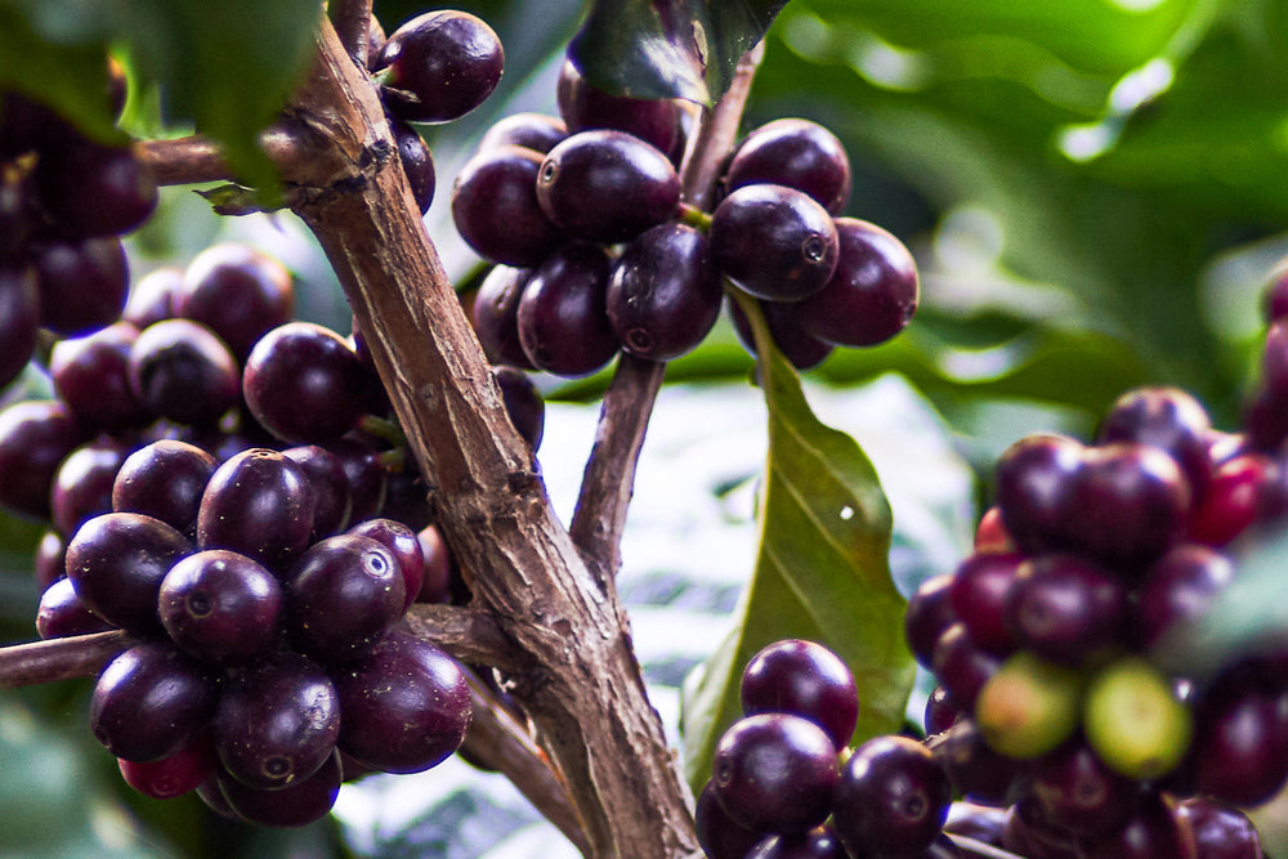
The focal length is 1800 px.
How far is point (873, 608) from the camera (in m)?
0.235
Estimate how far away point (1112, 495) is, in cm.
14.8
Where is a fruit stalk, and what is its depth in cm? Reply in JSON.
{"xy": [647, 375], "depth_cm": 22.5}
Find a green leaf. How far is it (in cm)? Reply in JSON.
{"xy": [809, 573], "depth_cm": 24.0}
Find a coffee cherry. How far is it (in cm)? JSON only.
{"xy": [607, 186], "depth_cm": 20.6}
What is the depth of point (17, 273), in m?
0.166
